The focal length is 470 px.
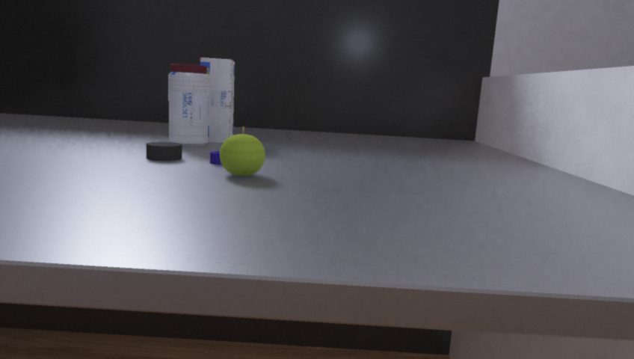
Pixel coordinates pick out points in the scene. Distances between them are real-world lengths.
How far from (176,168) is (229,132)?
1.038ft

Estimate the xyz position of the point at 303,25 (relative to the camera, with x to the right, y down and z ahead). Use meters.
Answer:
(-0.038, -0.424, 1.298)

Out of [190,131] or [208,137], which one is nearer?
[190,131]

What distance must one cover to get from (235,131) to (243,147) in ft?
2.11

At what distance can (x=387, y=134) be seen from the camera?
135.0 cm

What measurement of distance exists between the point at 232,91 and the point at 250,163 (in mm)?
438

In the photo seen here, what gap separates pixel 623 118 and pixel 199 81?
696 millimetres

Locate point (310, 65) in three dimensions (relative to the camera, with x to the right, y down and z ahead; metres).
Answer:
(-0.018, -0.320, 1.317)

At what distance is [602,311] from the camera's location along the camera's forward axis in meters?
0.30

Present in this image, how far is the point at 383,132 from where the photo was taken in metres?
1.35

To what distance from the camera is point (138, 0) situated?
1.29 metres

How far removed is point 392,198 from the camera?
0.55 meters

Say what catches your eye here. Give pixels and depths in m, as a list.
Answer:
- jar [188, 105]: 0.868 m
- cap [164, 151]: 0.710 m
- box [220, 98]: 0.947 m

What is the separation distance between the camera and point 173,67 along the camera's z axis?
866mm

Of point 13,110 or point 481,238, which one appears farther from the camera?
point 13,110

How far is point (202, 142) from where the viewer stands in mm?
898

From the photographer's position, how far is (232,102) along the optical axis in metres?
1.01
